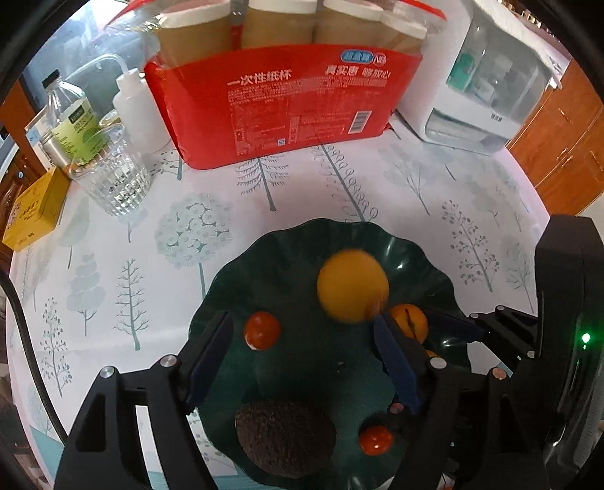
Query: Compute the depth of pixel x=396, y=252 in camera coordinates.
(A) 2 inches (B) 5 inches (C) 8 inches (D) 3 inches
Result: C
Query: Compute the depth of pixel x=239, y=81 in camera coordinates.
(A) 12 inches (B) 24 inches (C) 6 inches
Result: C
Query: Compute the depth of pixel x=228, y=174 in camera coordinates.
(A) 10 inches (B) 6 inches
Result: A
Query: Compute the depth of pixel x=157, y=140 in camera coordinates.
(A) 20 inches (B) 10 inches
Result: B
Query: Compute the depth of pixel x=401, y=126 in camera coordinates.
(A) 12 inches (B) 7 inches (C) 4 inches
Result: A
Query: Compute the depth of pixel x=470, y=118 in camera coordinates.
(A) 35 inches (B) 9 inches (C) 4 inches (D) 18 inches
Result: B
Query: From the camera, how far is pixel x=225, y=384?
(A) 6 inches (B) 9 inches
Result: A
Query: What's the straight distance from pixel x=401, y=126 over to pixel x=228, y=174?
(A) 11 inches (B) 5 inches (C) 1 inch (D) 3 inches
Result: A
